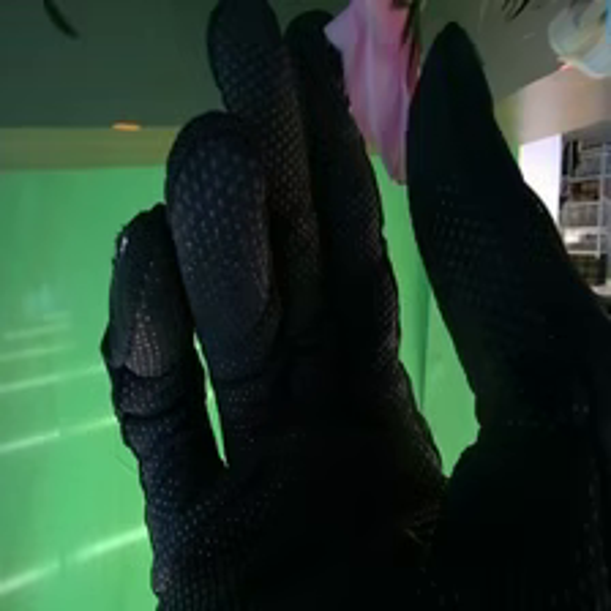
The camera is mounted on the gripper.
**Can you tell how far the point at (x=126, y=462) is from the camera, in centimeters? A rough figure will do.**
It's about 66 cm away.

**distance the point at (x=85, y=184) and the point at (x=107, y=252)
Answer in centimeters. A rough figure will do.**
Close to 9 cm.

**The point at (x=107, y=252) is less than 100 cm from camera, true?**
Yes

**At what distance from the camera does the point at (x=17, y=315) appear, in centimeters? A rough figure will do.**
Approximately 60 cm.

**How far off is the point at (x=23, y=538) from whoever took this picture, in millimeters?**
I'd say 621 mm.

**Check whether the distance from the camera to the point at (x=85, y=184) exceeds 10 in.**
Yes

